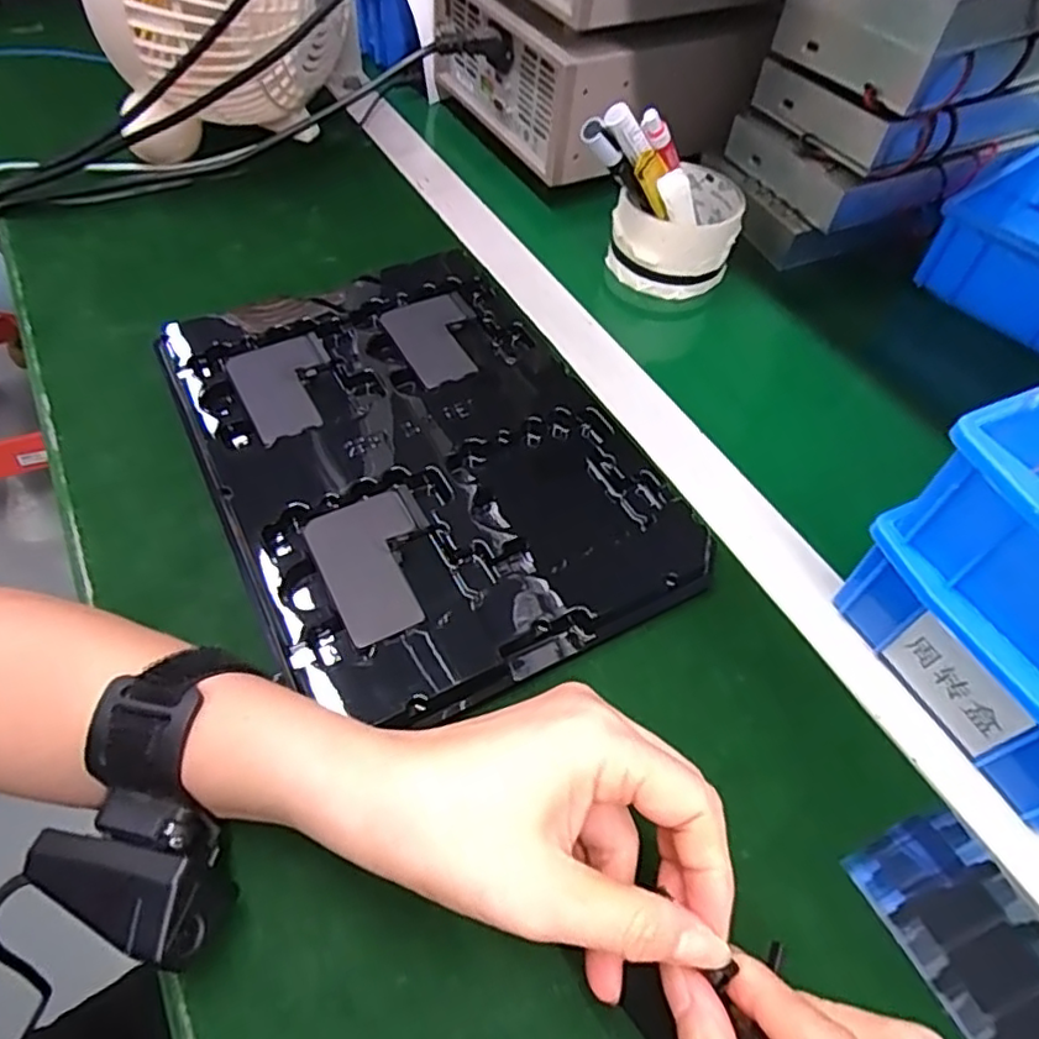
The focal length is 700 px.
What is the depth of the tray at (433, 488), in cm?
39.1
